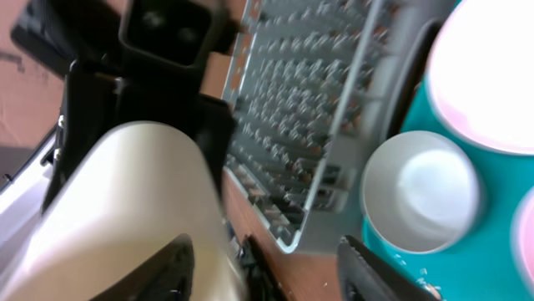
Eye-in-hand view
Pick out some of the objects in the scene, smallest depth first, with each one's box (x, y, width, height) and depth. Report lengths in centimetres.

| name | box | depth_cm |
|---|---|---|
| teal cloth | [363, 79, 171, 222] | 24.2 |
| pink plate | [427, 0, 107, 155] | 26.5 |
| gray metal dish rack | [223, 0, 232, 253] | 49.6 |

